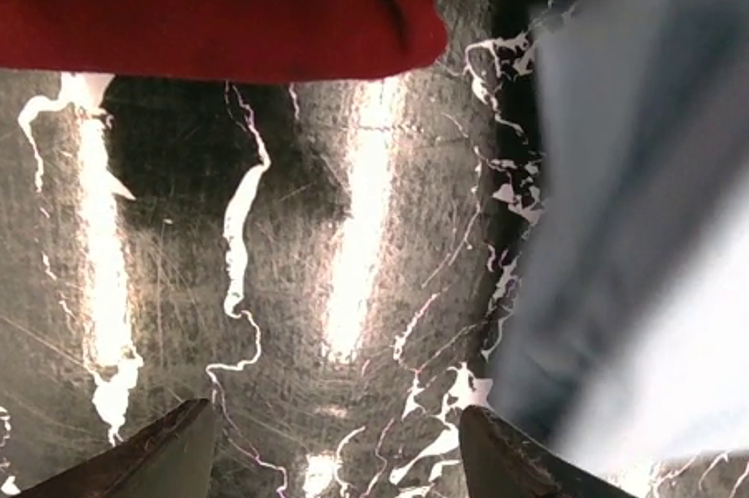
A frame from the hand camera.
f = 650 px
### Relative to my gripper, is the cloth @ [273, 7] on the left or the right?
Left.

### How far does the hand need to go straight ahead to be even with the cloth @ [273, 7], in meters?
Roughly 0.047 meters.

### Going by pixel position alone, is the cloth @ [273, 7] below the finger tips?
No.

